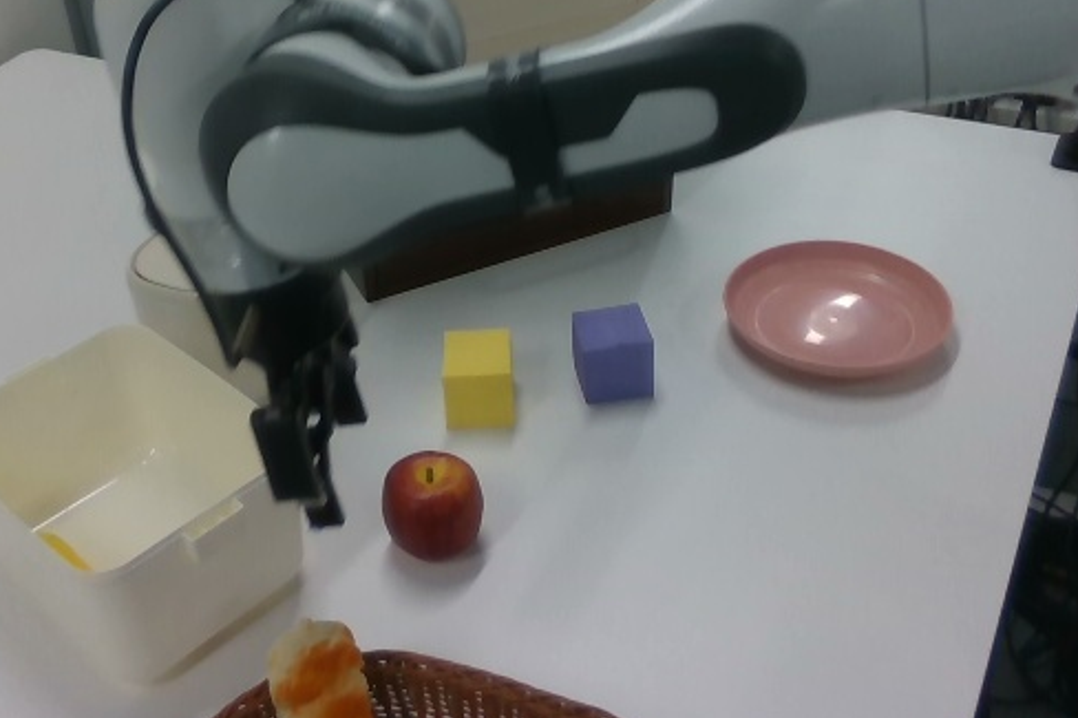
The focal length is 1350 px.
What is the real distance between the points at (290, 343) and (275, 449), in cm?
5.9
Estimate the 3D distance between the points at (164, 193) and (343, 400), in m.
0.23
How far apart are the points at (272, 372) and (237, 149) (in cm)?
21.8
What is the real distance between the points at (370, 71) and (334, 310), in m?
0.21
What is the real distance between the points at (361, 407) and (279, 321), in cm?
15.3
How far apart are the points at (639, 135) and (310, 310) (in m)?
0.25
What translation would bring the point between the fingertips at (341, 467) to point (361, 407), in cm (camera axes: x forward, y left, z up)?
2.8, -1.1, 3.3
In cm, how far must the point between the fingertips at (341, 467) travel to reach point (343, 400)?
4.6
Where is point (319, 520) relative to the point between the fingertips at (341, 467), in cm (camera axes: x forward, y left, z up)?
-5.1, 1.0, -2.2
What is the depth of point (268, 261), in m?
0.71
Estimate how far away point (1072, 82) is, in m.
0.58
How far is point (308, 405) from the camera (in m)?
0.77
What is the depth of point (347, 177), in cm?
56.4
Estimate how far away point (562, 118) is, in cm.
55.1
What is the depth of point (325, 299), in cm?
74.9
